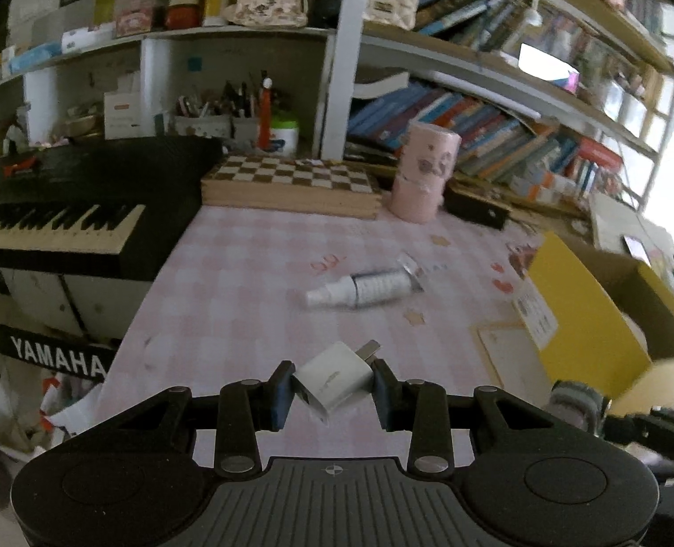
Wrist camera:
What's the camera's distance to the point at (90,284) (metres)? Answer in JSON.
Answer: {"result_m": 0.831}
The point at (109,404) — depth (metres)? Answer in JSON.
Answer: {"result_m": 0.212}
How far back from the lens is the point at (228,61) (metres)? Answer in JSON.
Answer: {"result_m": 0.708}
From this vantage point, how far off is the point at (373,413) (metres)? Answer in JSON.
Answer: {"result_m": 0.254}
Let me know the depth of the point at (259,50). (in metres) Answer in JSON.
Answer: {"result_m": 0.697}
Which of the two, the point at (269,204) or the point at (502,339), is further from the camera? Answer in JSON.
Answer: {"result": "point at (269,204)"}
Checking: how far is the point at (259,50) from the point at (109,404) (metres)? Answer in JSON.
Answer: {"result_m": 0.841}
